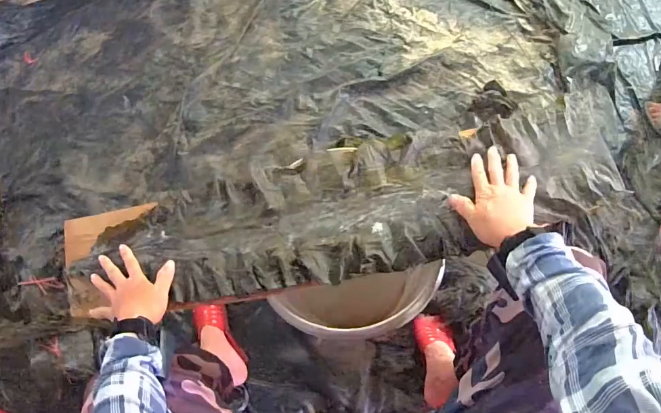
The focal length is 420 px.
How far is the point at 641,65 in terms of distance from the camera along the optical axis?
1.09 meters

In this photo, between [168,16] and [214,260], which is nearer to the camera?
[214,260]

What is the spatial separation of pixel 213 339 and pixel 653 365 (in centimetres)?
77.3

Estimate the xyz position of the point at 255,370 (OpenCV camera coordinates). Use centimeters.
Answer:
(-16.7, 37.4, 87.8)

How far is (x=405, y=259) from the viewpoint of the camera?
556 mm

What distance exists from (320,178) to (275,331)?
18.37 inches

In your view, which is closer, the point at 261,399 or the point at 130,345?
the point at 130,345

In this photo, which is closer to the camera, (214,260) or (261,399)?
(214,260)

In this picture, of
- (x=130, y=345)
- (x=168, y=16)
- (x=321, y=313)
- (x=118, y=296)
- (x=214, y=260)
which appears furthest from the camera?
(x=168, y=16)

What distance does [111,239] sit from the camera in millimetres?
581

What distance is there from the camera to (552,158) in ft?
1.94

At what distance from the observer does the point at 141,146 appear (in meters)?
1.07

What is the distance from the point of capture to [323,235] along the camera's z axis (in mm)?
574

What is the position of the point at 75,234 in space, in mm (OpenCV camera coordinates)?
(-407, 60, 578)

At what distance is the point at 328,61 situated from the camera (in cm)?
113.8

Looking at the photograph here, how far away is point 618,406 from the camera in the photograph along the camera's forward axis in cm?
25.1

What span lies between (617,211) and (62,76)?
1.80m

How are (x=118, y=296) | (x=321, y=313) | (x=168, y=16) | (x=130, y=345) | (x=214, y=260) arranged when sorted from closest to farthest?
(x=130, y=345) < (x=118, y=296) < (x=214, y=260) < (x=321, y=313) < (x=168, y=16)

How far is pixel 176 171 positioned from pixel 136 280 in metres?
0.55

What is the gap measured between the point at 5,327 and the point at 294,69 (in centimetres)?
106.4

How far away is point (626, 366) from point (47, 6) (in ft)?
6.87

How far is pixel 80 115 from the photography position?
3.645ft

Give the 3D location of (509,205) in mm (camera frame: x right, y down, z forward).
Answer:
(235, 4, 515)
